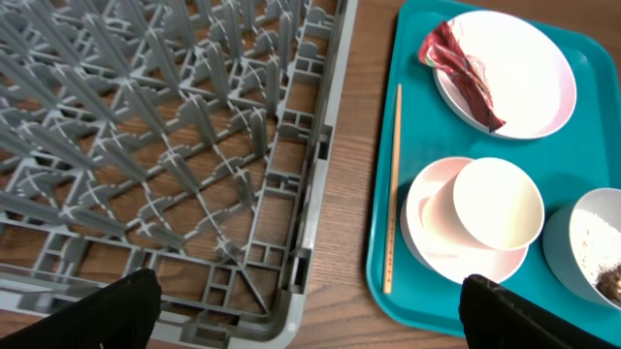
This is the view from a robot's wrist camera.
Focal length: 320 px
sideways alignment to the small white cup ... Right: 0.14 m.
the tray @ (570, 161) horizontal offset from tool tip ... Right: 0.31 m.
viewer distance to the tray @ (570, 161) ... 0.38 m.
forward gripper travel left to the small white cup ... 0.14 m.
